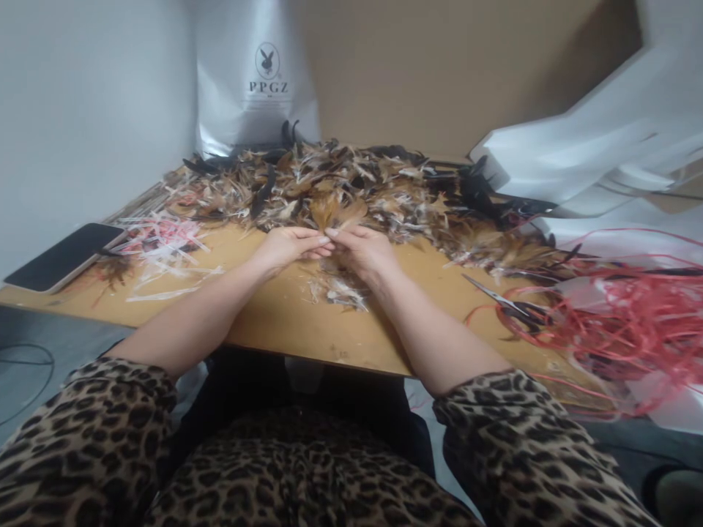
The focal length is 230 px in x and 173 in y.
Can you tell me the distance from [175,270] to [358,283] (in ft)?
0.942

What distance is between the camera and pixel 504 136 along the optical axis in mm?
741

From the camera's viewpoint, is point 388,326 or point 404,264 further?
point 404,264

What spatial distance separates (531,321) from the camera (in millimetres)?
415

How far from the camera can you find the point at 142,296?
265 millimetres

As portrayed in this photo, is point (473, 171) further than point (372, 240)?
Yes

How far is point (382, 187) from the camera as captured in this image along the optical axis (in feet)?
1.412

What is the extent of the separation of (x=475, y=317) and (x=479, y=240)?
16.7cm

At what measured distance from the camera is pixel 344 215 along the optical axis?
1.031 ft

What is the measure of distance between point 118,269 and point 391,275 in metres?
0.391

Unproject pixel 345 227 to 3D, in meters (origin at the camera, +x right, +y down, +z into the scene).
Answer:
(-0.010, -0.065, 0.322)

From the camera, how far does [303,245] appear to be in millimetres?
305

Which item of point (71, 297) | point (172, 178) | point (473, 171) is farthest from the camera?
point (473, 171)

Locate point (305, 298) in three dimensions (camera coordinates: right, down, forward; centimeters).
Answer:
(-6.9, 6.8, 33.8)

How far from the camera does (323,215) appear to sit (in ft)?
1.020

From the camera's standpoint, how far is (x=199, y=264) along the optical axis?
330mm

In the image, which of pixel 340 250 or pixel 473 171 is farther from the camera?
pixel 473 171

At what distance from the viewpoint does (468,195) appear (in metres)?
0.623

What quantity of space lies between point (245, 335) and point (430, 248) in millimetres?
375

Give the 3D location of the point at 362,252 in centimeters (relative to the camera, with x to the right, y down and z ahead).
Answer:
(1.2, -2.0, 30.9)

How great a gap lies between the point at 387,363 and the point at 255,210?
1.210 ft

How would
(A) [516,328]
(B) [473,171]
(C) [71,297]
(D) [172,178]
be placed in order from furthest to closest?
(B) [473,171] → (D) [172,178] → (A) [516,328] → (C) [71,297]

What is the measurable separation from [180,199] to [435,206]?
0.567 metres
